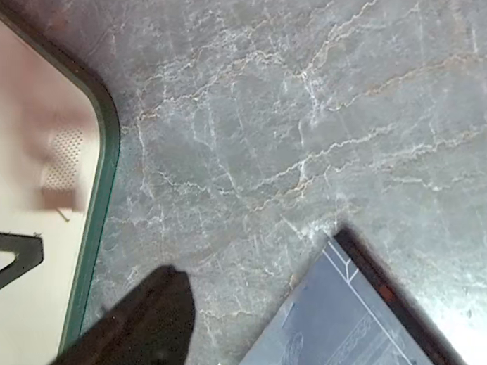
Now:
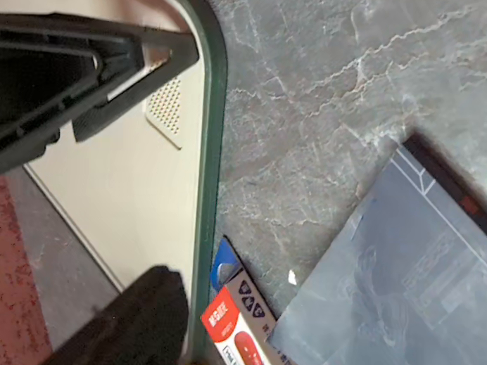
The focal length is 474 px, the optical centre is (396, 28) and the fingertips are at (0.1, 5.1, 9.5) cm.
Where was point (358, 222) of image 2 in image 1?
[290, 310]
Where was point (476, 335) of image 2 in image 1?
out of view
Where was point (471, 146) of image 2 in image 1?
[389, 240]
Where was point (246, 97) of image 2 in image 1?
[196, 191]
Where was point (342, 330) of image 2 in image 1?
out of view
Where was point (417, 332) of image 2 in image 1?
out of view
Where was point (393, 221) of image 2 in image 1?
[320, 308]
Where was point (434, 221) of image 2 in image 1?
[355, 306]
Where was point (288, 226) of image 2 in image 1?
[221, 317]
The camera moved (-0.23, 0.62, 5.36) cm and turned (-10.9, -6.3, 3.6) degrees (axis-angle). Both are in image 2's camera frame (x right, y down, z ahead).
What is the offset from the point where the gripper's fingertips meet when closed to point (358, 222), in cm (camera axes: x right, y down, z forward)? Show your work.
Same point in image 1: (290, 310)
Lens distortion: small, but non-square pixels can throw off triangulation
Estimated depth ≈ 21.6 cm
Right of the camera ≈ -1.7 cm
Down from the camera ≈ 8.2 cm
Offset = (right, down, depth) - fingertips = (-1.7, 8.2, 21.6) - (0.1, 5.1, 9.5) = (-1.8, 3.1, 12.1) cm
Is that point where the fingertips would close? no
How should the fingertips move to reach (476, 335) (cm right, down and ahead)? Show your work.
Same point in image 1: out of view, so can't triangulate
Estimated depth ≈ 18.9 cm
Right of the camera ≈ 3.2 cm
Down from the camera ≈ 11.4 cm
Offset = (right, down, depth) - fingertips = (3.2, 11.4, 18.9) - (0.1, 5.1, 9.5) = (3.1, 6.3, 9.4) cm
Is that point where the fingertips would close? no
